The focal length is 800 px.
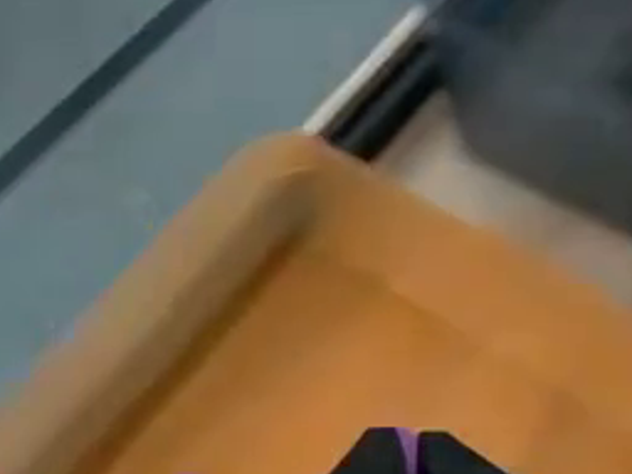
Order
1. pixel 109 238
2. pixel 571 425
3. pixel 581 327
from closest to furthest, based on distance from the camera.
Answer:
pixel 581 327, pixel 571 425, pixel 109 238

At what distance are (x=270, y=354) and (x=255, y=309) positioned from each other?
0.02m

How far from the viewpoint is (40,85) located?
5.722ft

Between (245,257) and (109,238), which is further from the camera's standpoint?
(109,238)

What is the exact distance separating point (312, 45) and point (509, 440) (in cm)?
143.5

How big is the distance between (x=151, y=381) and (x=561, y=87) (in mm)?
190

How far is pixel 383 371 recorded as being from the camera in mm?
311

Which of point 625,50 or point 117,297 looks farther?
point 625,50

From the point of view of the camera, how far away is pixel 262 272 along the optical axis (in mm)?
341

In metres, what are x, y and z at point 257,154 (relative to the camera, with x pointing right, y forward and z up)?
(-0.021, 0.300, 0.030)

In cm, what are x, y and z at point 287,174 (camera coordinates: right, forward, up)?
(-1.1, 30.9, 2.3)

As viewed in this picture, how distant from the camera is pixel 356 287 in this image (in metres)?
0.33

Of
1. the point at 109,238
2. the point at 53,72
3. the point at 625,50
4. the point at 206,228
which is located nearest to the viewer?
the point at 206,228

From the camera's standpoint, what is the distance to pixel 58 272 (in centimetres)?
146.1

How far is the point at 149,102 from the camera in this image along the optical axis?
64.95 inches

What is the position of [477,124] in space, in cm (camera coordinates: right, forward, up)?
(6.6, 33.3, 4.5)

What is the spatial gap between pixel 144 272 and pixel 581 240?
17.4 centimetres

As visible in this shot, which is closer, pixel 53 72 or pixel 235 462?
pixel 235 462

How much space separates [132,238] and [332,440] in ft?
4.01

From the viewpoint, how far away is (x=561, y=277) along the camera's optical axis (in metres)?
0.25

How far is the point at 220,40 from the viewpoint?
1.71 m

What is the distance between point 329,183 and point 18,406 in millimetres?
137

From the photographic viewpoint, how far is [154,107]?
164.3 cm
